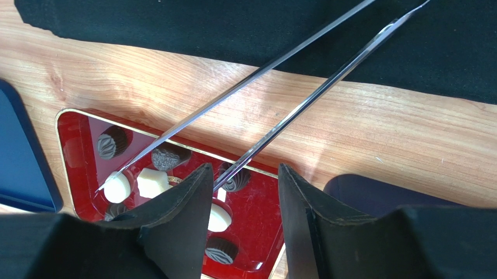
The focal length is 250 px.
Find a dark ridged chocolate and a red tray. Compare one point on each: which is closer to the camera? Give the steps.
Dark ridged chocolate: pixel (171, 155), depth ≈ 22.1 cm
Red tray: pixel (254, 231), depth ≈ 25.9 cm
Depths: 22.1 < 25.9
Closer: dark ridged chocolate
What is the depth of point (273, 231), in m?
0.25
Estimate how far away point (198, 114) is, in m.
0.21
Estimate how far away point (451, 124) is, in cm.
16.5
